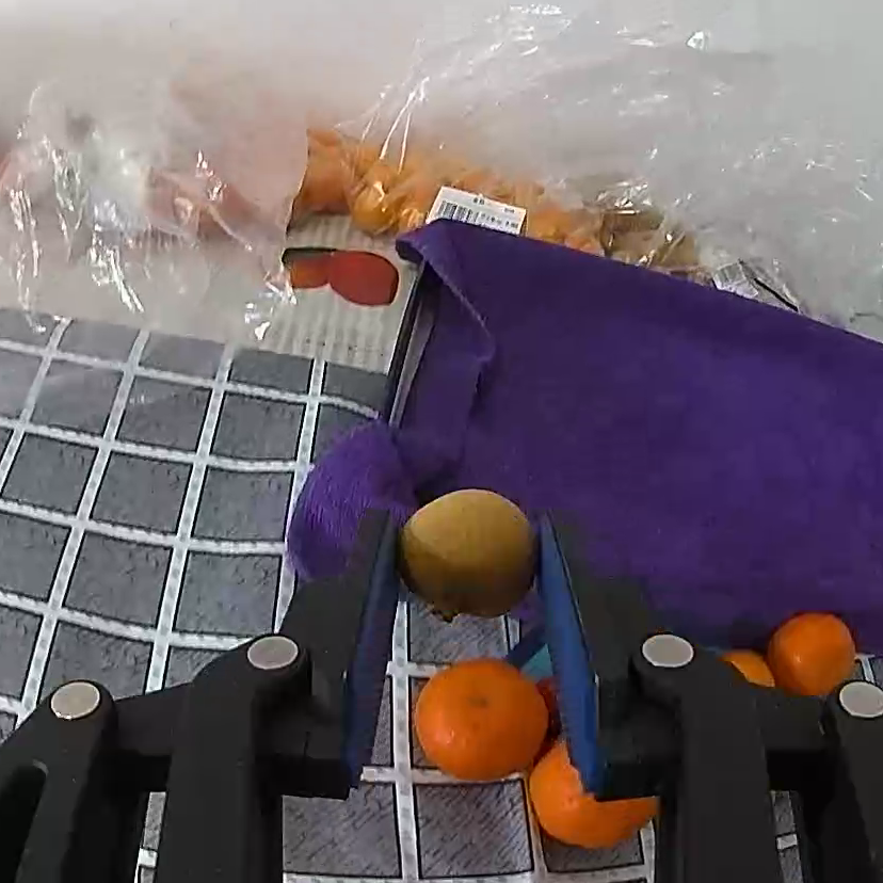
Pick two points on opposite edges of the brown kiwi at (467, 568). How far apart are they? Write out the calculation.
Actual span ≈ 2.3 cm
Edge pixels: (466, 489), (469, 614)
Apparent span = sqrt((469 - 466)^2 + (614 - 489)^2) = 125 px
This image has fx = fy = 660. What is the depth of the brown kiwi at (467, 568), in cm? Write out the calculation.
Depth = focal length * actual span / apparent span = 660 * 2.3 / 125 = 12.1 cm
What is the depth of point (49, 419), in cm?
23.9
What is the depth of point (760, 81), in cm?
43.1
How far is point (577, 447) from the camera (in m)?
0.30
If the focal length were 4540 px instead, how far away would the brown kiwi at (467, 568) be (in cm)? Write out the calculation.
Depth = focal length * actual span / apparent span = 4540 * 2.3 / 125 = 83.5 cm
